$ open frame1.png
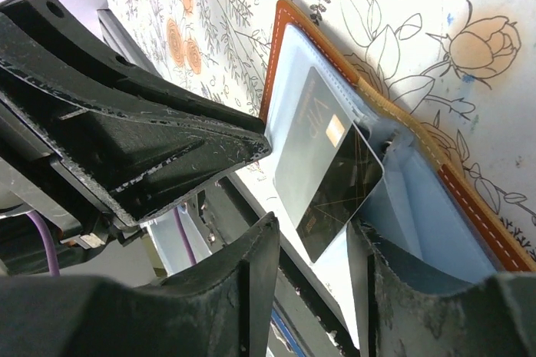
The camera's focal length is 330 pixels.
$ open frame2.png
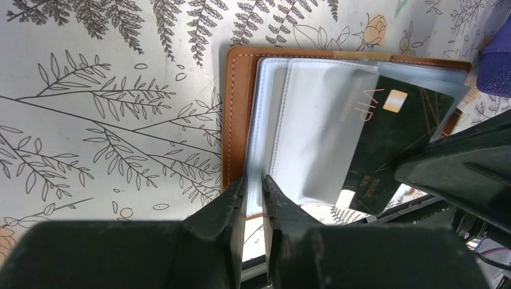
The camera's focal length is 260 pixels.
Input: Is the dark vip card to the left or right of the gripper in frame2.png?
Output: Right.
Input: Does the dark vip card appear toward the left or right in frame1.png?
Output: Right.
